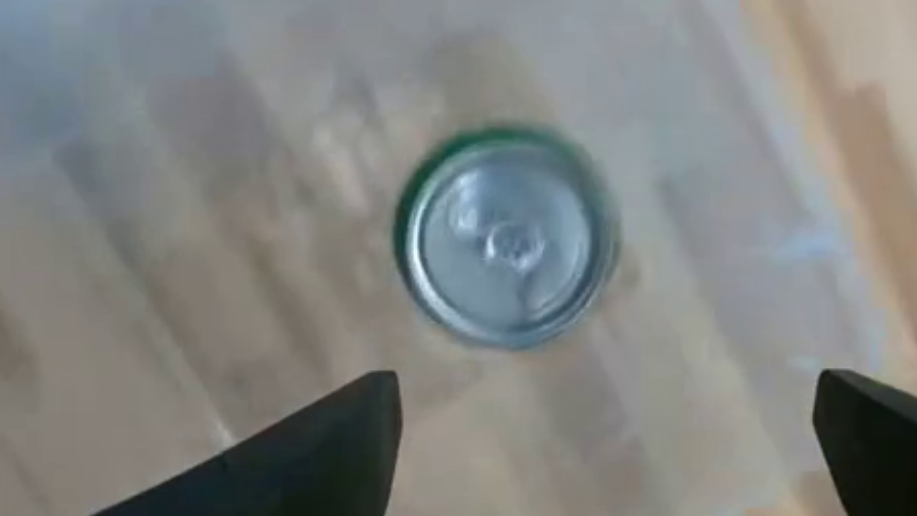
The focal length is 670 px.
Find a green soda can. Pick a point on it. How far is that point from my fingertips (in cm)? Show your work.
Where the fingertips would meet: at (618, 398), depth ≈ 10.9 cm
Green soda can: at (504, 240), depth ≈ 17.4 cm
Ahead = object depth − fingertip depth = 17.4 − 10.9 = 6.5 cm
Right of the fingertips ≈ -2.3 cm
Down from the fingertips ≈ -3.0 cm
Total distance = √(ahead² + right² + down²) = √(6.5² + (-2.3)² + (-3.0)²) = 7.5 cm
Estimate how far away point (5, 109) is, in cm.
26.7
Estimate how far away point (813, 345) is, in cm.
32.5
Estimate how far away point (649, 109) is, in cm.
29.6
